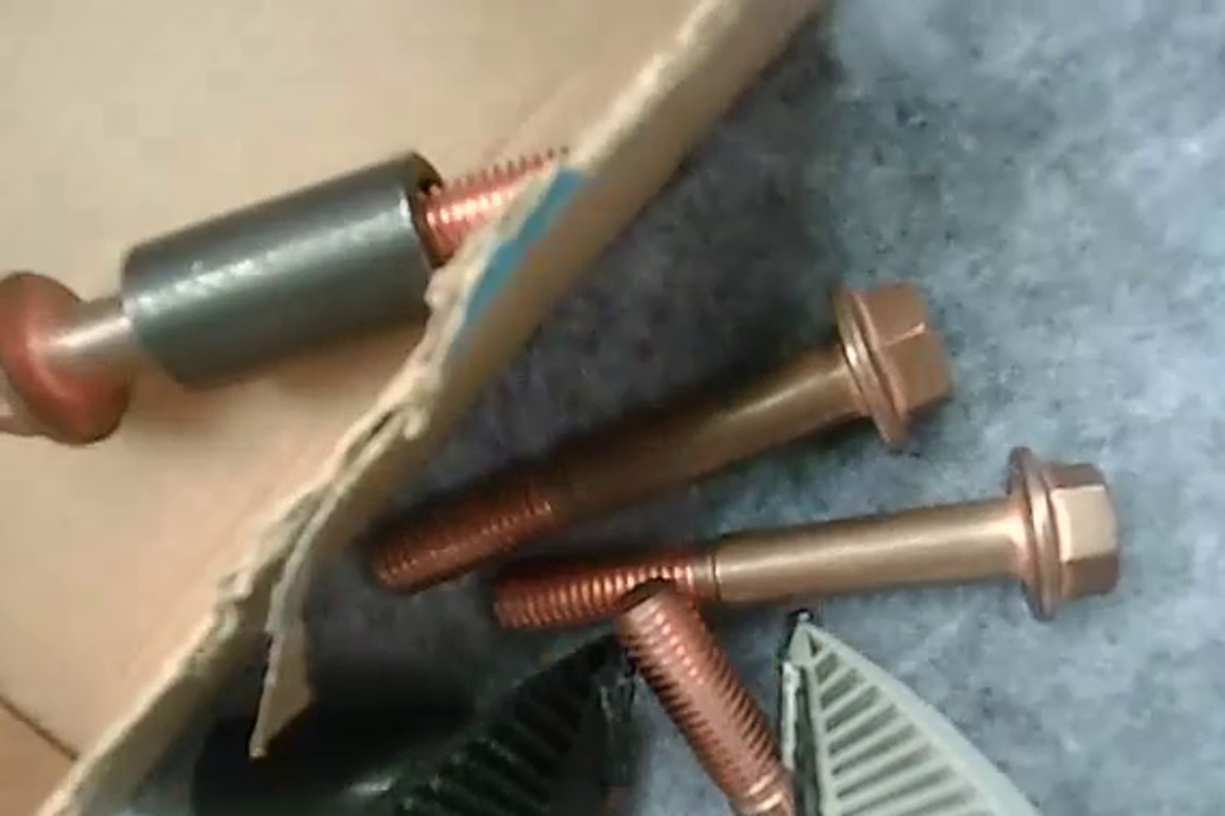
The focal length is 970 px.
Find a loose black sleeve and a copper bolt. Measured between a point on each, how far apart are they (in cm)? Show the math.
Loose black sleeve: pixel (269, 784), depth ≈ 12.7 cm
Copper bolt: pixel (718, 729), depth ≈ 12.2 cm
Difference in the image plane ≈ 5.9 cm
Depth difference = 12.7 - 12.2 = 0.5 cm
Distance = √(difference in the image plane² + depth difference²) = √(5.9² + 0.5²) = 5.9 cm
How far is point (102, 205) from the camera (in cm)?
12.5
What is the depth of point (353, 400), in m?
0.13
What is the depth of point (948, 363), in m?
0.12
